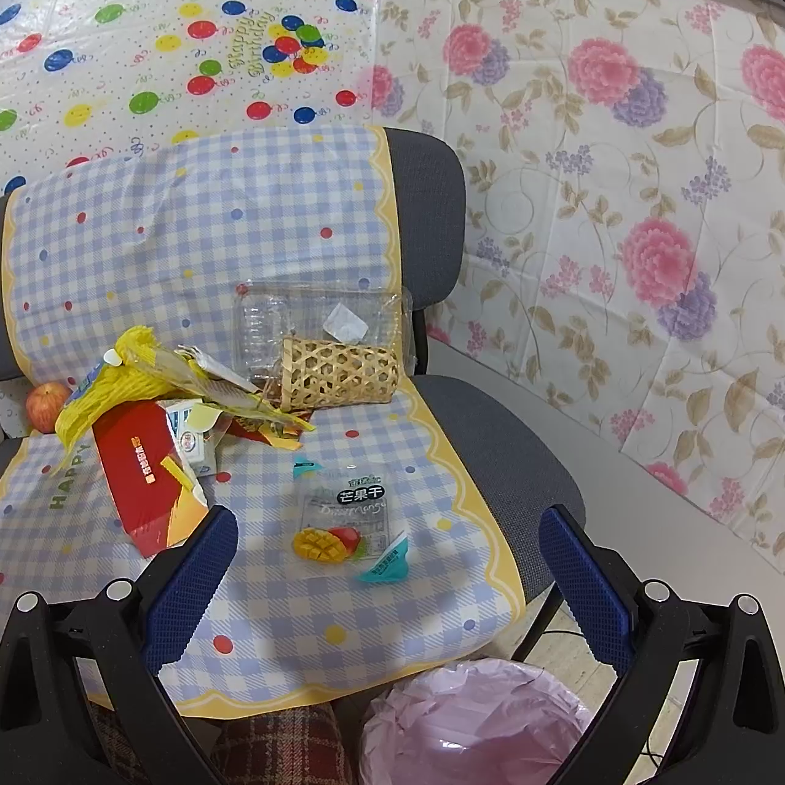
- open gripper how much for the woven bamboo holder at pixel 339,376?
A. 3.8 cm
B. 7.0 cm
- B
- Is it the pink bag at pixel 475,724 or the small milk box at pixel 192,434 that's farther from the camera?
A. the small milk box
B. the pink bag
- B
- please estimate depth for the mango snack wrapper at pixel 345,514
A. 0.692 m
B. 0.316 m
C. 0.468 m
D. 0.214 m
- B
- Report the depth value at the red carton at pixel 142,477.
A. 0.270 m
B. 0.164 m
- A
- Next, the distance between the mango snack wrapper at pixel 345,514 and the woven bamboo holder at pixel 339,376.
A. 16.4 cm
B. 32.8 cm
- A
